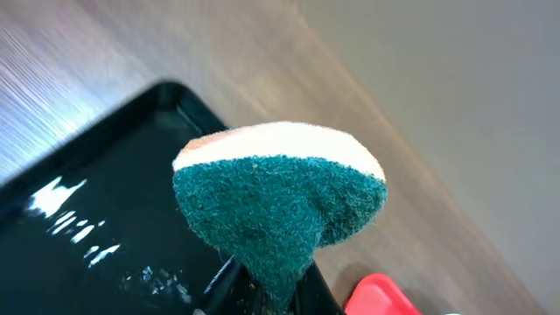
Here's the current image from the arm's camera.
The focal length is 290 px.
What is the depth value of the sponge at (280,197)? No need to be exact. Looking through the camera, the sponge at (280,197) is about 7 centimeters away.
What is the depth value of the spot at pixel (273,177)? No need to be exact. Looking through the camera, the spot at pixel (273,177) is about 6 centimeters away.
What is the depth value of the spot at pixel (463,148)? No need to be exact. Looking through the camera, the spot at pixel (463,148) is about 46 centimeters away.
